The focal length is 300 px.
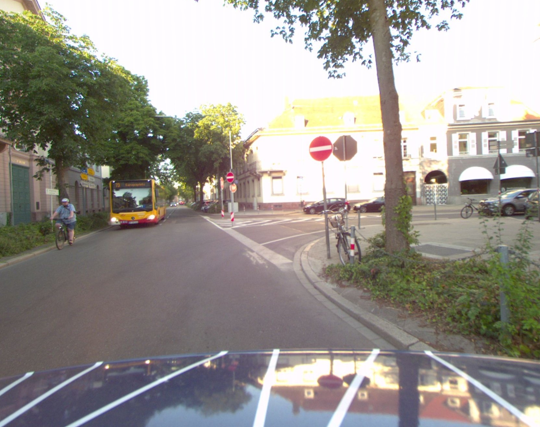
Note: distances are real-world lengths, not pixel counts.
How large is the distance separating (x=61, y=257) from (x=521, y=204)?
76.2 feet

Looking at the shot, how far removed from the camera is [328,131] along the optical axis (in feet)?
100

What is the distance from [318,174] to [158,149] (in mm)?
17498

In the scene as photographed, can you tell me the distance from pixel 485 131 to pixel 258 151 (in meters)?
24.0

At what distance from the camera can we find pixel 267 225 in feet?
57.4

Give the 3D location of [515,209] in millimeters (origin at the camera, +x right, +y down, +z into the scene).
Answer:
(14735, -273, 17336)

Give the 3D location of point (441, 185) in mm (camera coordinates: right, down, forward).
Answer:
(18239, -3047, 30653)

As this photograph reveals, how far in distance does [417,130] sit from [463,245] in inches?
1053

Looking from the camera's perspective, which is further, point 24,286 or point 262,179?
point 262,179

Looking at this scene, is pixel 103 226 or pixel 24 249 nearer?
pixel 24 249

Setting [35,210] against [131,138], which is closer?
[35,210]

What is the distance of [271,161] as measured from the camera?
31.9 m

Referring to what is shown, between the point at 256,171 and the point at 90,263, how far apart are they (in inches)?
941

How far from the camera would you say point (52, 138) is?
14058 mm

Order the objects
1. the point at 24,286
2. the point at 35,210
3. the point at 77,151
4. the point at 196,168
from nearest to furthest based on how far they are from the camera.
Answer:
the point at 24,286
the point at 77,151
the point at 35,210
the point at 196,168

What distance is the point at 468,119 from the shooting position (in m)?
29.6

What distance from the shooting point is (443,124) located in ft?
97.0

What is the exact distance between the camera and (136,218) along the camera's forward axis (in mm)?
17567

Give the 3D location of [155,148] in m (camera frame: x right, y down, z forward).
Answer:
(-12.22, -7.05, 31.78)

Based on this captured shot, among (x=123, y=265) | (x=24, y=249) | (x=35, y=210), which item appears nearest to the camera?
(x=123, y=265)

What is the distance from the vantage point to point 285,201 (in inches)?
1264

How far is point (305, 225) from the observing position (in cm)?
1646

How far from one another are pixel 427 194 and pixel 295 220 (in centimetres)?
2204
